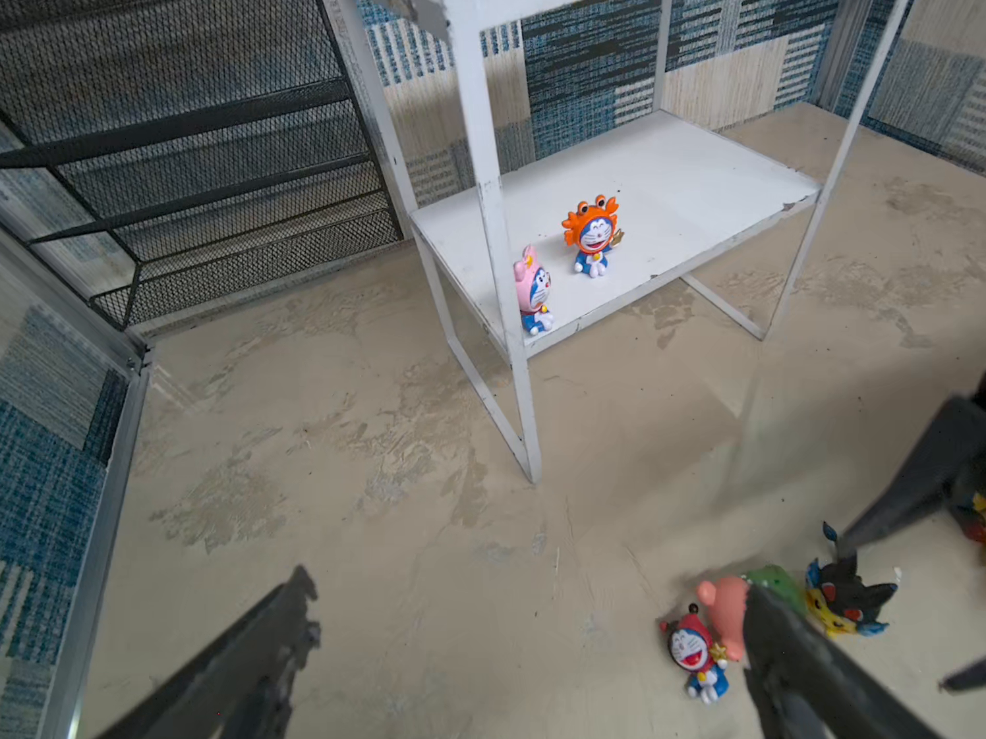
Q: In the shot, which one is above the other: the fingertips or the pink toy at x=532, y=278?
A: The pink toy at x=532, y=278.
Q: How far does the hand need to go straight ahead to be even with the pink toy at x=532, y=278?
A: 192 millimeters.
